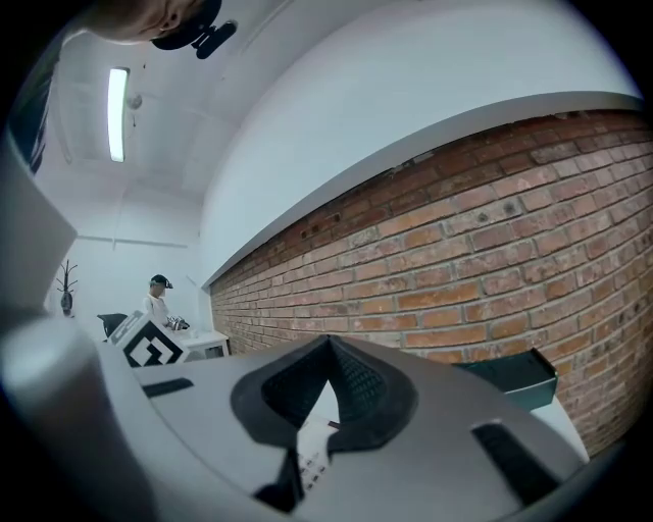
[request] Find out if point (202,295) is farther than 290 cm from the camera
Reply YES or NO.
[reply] NO
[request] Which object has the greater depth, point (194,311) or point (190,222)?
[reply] point (190,222)
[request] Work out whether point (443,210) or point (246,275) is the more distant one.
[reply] point (246,275)
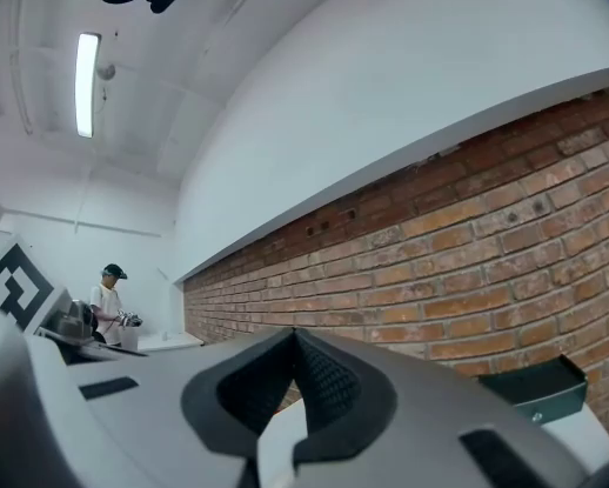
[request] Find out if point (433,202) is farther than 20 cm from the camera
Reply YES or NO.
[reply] YES
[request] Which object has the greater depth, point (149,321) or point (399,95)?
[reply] point (149,321)
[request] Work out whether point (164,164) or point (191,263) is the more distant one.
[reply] point (164,164)
